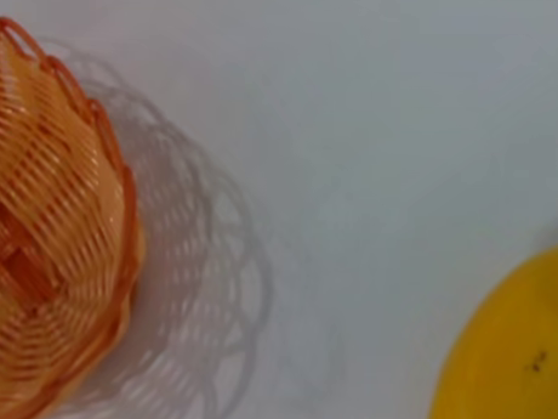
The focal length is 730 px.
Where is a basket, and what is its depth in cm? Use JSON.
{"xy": [40, 244], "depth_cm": 26.6}
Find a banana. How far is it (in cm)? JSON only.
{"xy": [525, 367], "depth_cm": 18.3}
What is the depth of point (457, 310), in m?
0.22
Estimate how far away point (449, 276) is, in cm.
22.5
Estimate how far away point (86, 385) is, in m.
0.24
